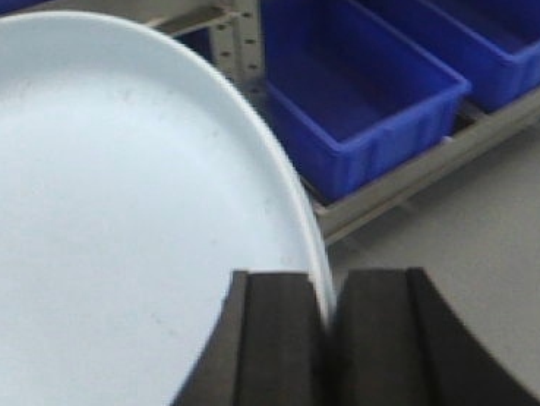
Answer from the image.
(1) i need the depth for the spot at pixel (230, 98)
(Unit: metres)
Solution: The depth of the spot at pixel (230, 98) is 0.191m.
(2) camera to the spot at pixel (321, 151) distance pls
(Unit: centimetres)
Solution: From the lens, the spot at pixel (321, 151) is about 133.7cm away.
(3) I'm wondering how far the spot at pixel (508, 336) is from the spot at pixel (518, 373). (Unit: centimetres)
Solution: The straight-line distance between the spot at pixel (518, 373) and the spot at pixel (508, 336) is 8.8cm.
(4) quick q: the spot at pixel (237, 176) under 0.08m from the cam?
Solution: no
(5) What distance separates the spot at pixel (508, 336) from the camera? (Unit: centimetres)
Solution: Measured from the camera, the spot at pixel (508, 336) is 141.8cm away.
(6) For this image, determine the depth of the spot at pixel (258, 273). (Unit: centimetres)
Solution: Seen from the camera, the spot at pixel (258, 273) lies at a depth of 12.1cm.
